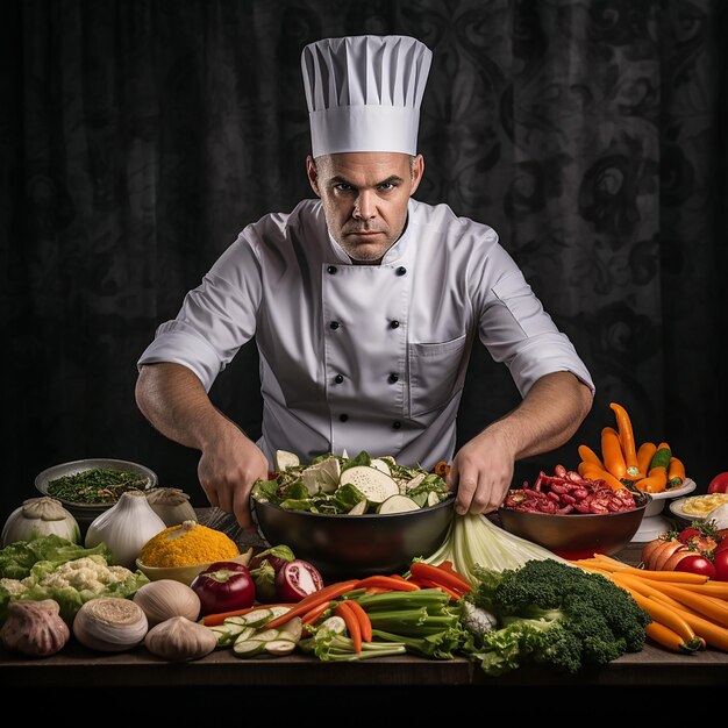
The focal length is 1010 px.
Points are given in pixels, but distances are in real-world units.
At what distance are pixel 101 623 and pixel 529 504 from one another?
90cm

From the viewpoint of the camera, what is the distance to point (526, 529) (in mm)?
2053

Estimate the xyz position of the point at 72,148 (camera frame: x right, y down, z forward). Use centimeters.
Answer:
(-108, -80, 375)

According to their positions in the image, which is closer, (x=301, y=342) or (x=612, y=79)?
(x=301, y=342)

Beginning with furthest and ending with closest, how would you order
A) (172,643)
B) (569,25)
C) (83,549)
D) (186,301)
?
(569,25), (186,301), (83,549), (172,643)

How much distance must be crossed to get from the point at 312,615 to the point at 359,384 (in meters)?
1.25

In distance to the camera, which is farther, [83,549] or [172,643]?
[83,549]

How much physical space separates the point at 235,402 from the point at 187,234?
0.66 metres

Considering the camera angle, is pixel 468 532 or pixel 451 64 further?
pixel 451 64

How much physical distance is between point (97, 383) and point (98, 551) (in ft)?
6.60

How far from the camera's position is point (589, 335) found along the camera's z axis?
3.76m

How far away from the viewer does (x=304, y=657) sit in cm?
164

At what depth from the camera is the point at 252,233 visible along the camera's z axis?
2.99 m

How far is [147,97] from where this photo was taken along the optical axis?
3.70m

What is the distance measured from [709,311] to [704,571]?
2021 millimetres

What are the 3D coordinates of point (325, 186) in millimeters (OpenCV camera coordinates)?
(-100, -455, 2600)

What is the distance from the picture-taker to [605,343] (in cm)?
376

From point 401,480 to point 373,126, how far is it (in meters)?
1.04

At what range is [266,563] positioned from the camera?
6.09 feet

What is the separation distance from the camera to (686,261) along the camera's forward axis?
370 centimetres

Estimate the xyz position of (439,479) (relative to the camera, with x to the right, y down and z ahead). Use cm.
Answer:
(15, 23, 204)

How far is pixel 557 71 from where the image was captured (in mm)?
3623

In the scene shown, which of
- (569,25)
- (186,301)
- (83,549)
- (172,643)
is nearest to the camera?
(172,643)
